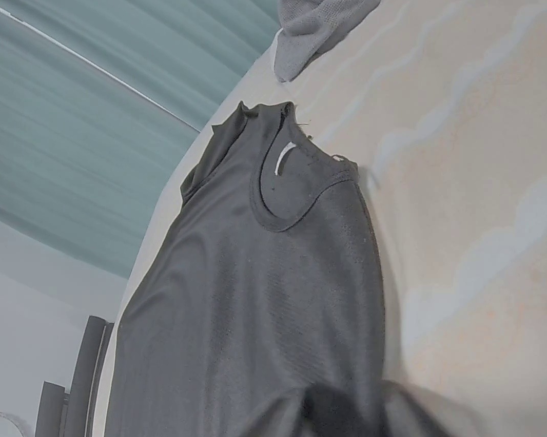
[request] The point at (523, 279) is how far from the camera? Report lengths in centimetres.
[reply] Around 5.4 centimetres.
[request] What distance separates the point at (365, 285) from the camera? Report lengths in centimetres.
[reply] The depth is 9.6 centimetres.
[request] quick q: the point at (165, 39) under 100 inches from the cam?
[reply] Yes
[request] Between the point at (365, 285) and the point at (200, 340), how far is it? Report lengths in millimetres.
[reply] It's about 162 millimetres.
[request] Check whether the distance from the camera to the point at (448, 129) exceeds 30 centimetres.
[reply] No
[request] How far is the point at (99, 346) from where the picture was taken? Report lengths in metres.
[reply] Approximately 1.880 metres.
